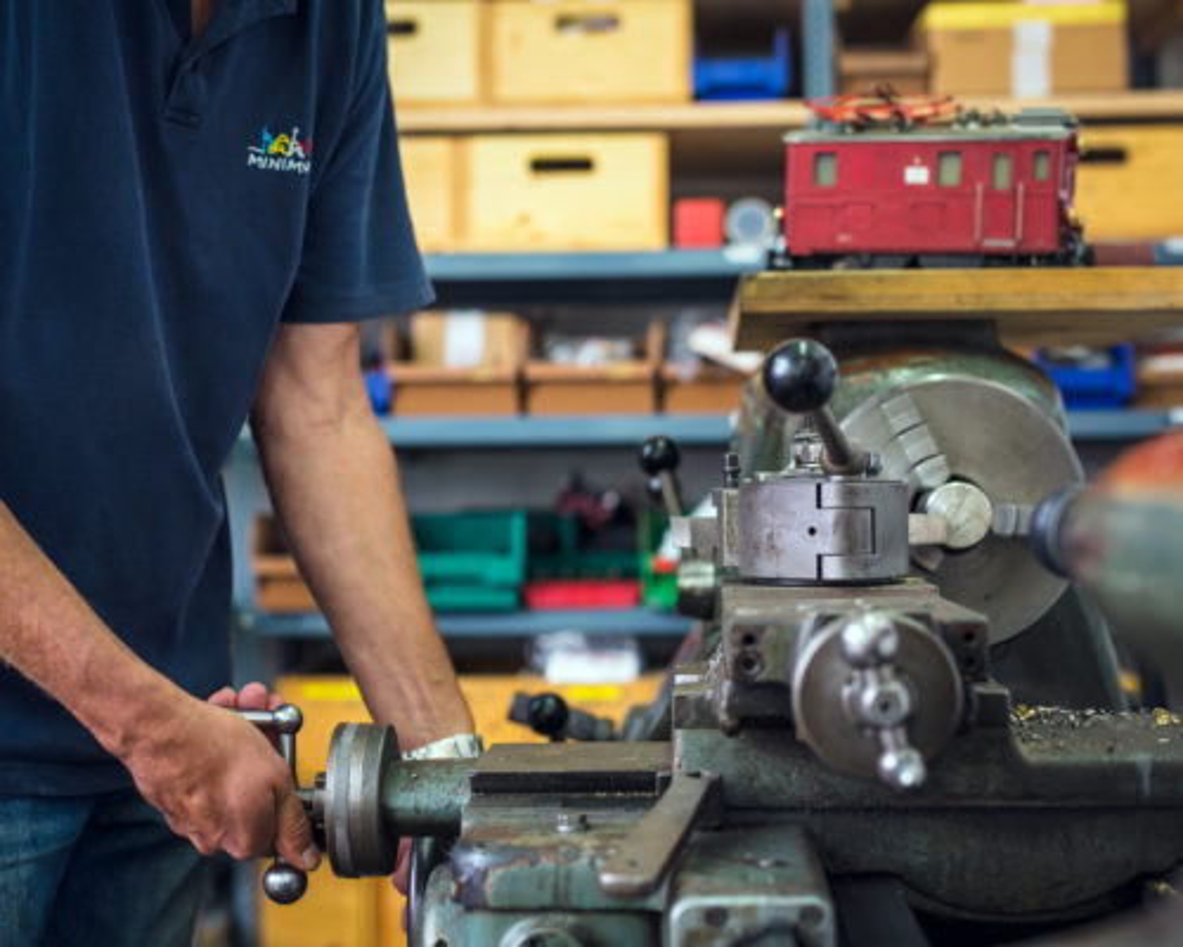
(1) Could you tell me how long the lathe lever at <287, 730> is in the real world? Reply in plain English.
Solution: The estimated length of the lathe lever at <287, 730> is 0.14 meters.
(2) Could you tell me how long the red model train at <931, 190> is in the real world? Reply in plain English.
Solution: The estimated length of the red model train at <931, 190> is 0.24 meters.
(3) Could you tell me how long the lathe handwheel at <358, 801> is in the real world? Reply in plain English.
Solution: The estimated length of the lathe handwheel at <358, 801> is 0.11 meters.
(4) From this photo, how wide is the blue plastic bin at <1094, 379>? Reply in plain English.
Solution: The real width of the blue plastic bin at <1094, 379> is roughly 0.12 meters.
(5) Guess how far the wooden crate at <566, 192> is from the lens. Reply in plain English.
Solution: In camera coordinates, the wooden crate at <566, 192> has a depth of 2.75 meters.
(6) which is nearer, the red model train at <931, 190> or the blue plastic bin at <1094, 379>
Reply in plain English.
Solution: Between the red model train at <931, 190> and the blue plastic bin at <1094, 379>, the one that comes first in depth is the red model train.
